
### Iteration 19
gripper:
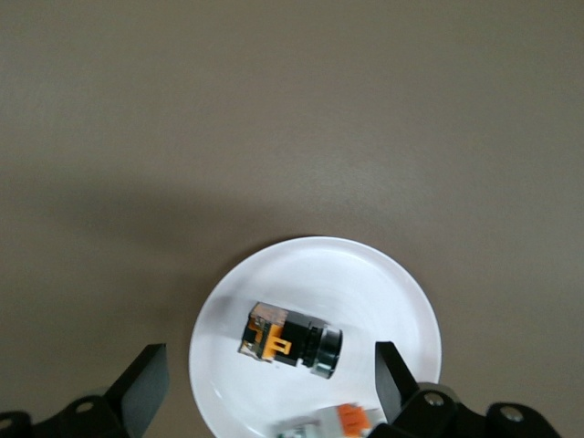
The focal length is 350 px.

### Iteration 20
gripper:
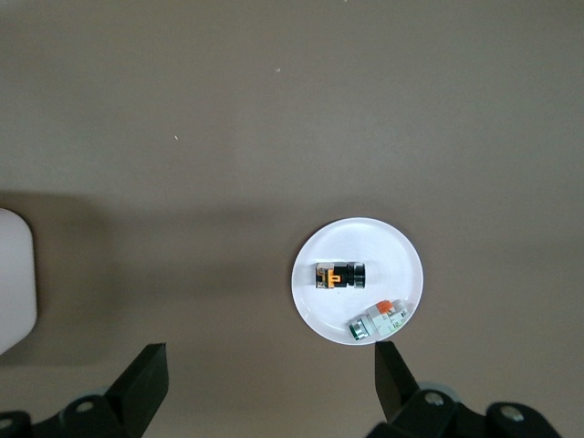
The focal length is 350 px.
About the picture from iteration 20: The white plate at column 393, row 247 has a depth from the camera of 50 cm.
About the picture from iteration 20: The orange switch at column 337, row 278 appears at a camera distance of 47 cm.
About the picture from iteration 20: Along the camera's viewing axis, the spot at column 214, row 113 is 48 cm out.
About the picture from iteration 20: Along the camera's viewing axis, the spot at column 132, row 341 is 52 cm out.
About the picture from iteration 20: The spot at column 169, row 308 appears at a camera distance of 52 cm.
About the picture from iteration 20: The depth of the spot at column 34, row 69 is 48 cm.
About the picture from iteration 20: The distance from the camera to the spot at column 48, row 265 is 51 cm.
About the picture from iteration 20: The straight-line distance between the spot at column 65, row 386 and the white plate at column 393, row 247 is 53 cm.
